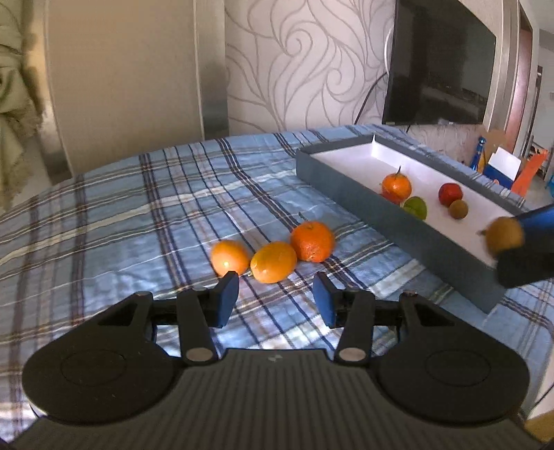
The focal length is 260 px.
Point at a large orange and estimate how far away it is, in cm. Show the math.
Pixel: (312, 241)
Edge pixels: (303, 222), (323, 260)
Apparent span = √((323 − 303)² + (260 − 222)²) = 43 px
True span ≈ 3.8 cm
Distance from the camera = focal length × true span ÷ apparent span = 260 × 3.8 ÷ 43 = 23.0 cm
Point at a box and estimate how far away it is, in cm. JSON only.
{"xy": [450, 241], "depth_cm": 18.3}
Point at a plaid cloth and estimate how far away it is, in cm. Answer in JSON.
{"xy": [141, 222], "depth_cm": 26.9}
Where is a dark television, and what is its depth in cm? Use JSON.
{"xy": [443, 49], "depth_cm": 60.0}
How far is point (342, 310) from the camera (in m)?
0.100
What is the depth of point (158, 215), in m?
0.280
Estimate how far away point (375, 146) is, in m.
0.414
